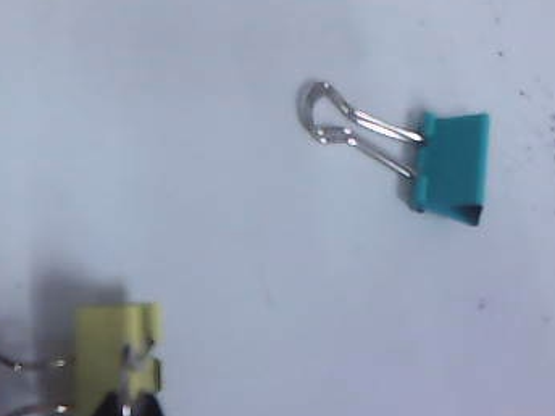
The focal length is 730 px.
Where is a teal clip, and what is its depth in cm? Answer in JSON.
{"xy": [447, 173], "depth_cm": 17.3}
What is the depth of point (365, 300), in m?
0.156
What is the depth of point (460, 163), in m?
0.173
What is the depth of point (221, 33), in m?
0.163
